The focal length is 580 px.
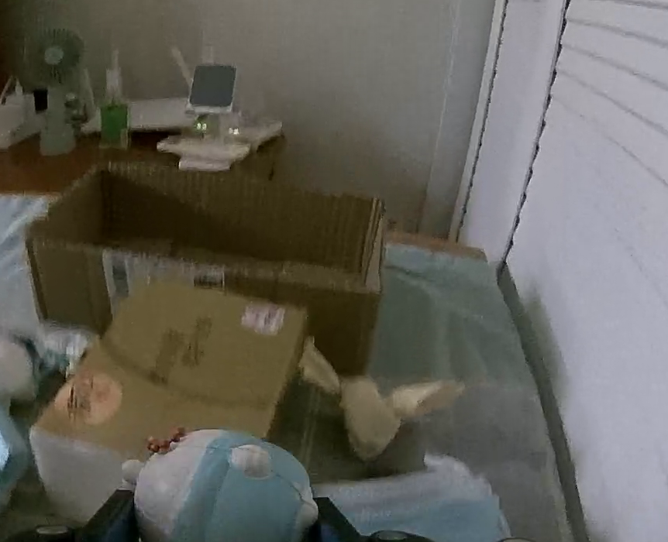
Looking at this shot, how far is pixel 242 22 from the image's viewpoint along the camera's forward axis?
0.945m

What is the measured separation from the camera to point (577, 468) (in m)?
0.323

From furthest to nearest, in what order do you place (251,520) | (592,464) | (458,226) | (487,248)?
(458,226) → (487,248) → (592,464) → (251,520)

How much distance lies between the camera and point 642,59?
314 mm

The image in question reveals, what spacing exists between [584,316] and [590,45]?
21.4 cm

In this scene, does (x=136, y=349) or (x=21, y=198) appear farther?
(x=21, y=198)

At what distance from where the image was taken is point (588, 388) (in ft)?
1.109

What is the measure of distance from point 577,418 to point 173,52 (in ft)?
2.964

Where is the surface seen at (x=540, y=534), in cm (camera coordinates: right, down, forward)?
(11.3, 13.0, 26.5)

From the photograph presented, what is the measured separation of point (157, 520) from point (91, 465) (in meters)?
0.119

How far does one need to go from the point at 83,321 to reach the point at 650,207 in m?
0.355

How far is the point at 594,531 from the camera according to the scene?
0.904ft

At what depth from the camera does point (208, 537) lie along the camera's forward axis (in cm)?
10.2

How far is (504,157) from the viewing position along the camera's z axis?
766 mm

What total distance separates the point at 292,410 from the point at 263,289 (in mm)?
70

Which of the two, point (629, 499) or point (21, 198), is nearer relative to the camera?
point (629, 499)

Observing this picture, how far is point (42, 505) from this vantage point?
0.229 m

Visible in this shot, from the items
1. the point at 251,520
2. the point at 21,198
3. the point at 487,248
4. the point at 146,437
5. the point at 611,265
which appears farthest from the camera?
the point at 487,248

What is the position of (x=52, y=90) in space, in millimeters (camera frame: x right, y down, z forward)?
(-419, -299, 794)

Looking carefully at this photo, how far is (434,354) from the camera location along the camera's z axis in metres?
0.383

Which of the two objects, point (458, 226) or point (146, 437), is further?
point (458, 226)

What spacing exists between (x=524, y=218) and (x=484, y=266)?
0.219ft

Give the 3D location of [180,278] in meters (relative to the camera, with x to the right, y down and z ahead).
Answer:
(-0.087, 0.003, 0.322)
